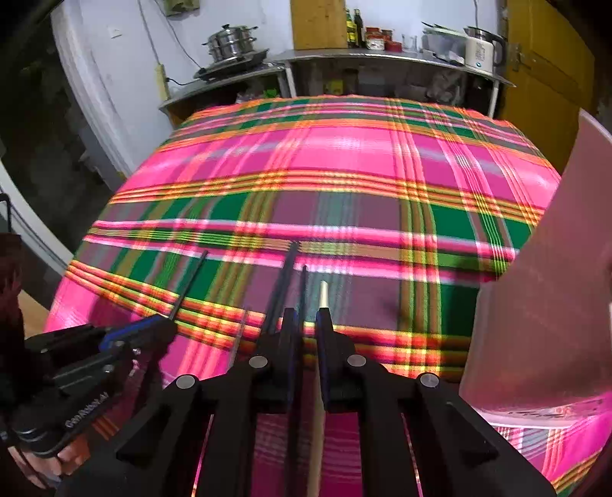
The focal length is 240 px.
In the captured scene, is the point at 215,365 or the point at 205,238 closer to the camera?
the point at 215,365

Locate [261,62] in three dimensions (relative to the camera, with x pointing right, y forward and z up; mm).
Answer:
(-219, 890, 997)

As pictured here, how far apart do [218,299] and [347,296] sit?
92 mm

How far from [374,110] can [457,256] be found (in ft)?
0.929

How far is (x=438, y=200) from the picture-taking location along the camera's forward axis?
18.1 centimetres

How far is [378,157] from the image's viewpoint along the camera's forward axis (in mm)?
223

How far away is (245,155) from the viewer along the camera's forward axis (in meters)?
0.268

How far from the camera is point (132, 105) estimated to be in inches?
29.83

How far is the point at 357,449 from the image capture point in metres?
0.094

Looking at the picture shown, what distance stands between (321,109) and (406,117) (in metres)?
0.138

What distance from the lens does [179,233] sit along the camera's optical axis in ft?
0.691

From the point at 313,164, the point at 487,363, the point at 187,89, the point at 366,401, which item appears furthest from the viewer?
the point at 187,89

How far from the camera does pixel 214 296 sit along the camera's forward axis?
6.54 inches

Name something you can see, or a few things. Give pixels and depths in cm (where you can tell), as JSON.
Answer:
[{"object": "pale chopstick", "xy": [323, 294], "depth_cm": 15.3}, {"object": "pale pink plastic container", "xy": [554, 287]}, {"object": "black chopstick", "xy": [303, 290], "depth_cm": 15.7}]

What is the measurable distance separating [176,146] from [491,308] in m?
0.497

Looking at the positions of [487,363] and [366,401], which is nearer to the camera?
[366,401]

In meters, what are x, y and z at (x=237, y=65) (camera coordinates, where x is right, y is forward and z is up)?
(-0.312, 0.800, 0.893)

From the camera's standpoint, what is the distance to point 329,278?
15.8cm
